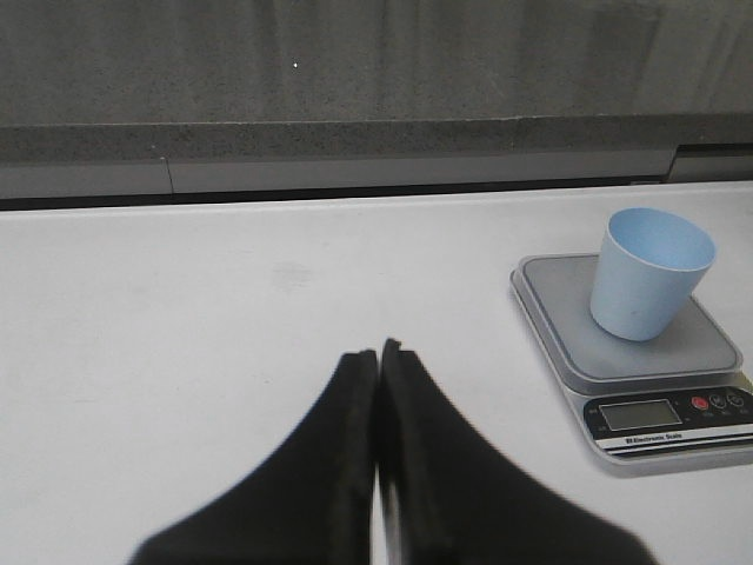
Input: Where would the cup be in the camera's coordinate system (x right, y down, z forward)? Give x, y, z in metres.
Output: [0.179, 0.019, 0.413]
